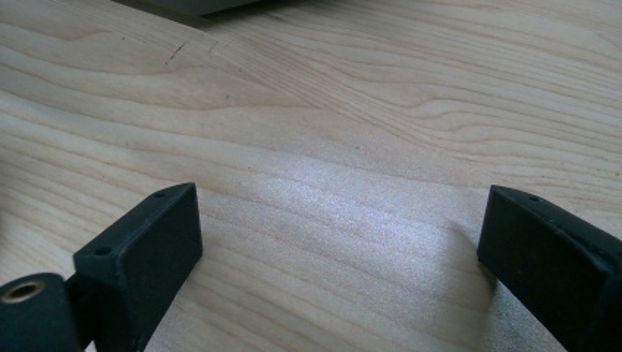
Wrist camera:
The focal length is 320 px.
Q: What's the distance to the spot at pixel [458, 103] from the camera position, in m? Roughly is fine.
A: Depth: 0.15 meters.
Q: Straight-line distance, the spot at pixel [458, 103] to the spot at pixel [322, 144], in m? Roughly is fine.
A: About 0.07 meters.
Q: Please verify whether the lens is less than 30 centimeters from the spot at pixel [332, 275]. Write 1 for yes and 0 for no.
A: 1
